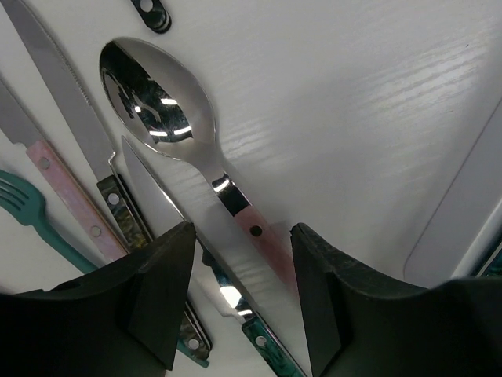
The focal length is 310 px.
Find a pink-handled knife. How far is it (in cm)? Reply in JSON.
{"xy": [18, 127], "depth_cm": 16.7}
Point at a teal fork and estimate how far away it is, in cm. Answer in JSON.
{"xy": [21, 199], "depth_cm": 17.6}
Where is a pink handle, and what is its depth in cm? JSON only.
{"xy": [41, 152], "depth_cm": 16.5}
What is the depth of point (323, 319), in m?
0.085
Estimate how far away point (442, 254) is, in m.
0.132
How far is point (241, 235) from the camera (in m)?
0.165
